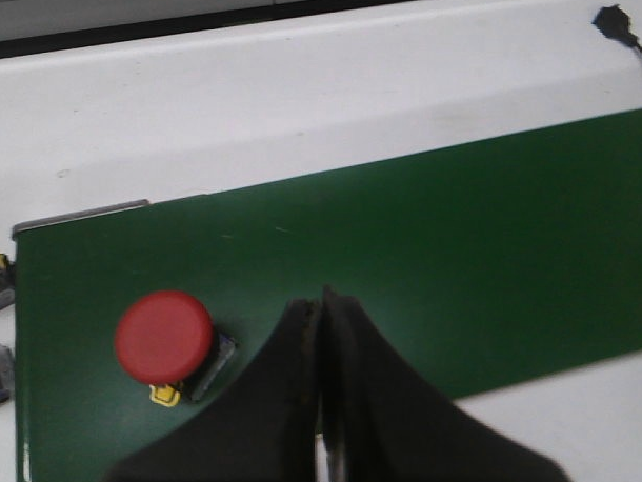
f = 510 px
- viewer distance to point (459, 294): 297 mm
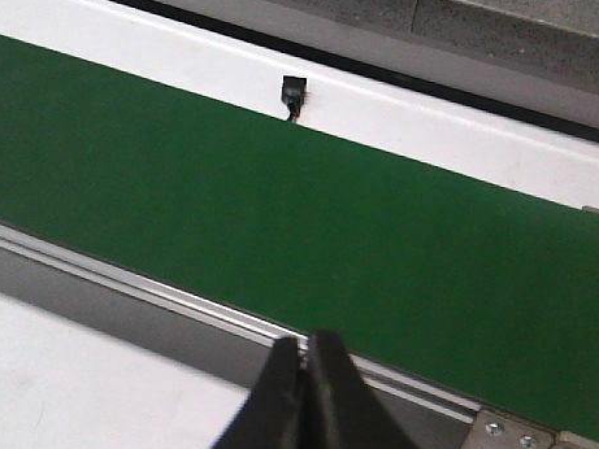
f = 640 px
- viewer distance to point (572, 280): 341 mm
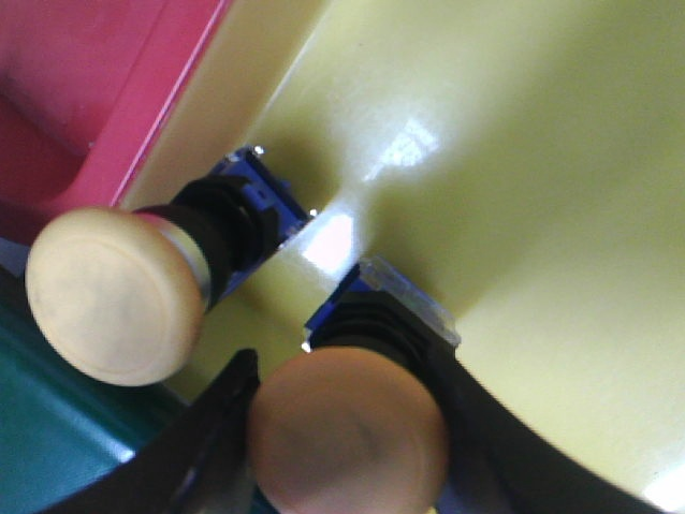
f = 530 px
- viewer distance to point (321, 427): 88 mm
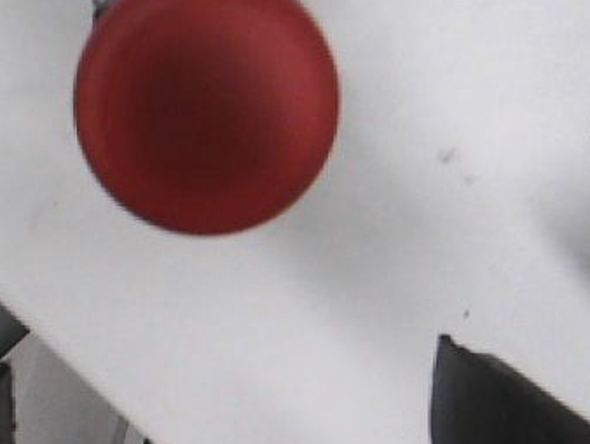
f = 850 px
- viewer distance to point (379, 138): 204 mm
